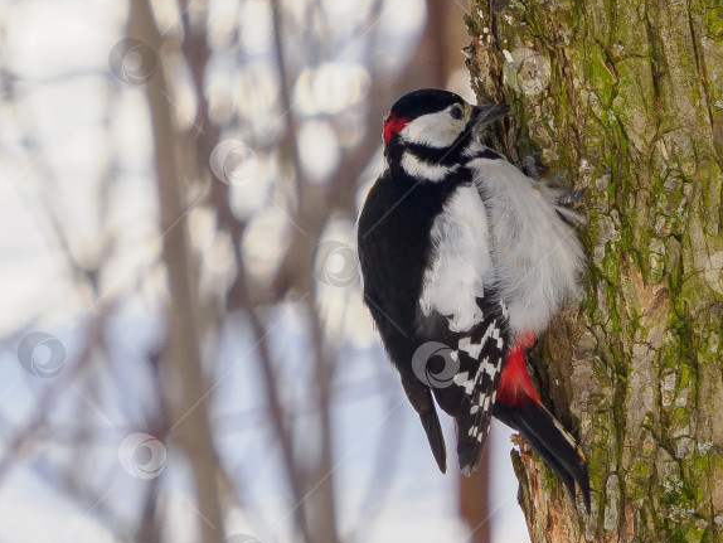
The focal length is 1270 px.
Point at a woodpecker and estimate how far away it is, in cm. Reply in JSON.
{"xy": [467, 277], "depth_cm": 60.2}
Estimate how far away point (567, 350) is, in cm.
54.6
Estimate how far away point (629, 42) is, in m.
0.509
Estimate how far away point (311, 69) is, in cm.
81.7
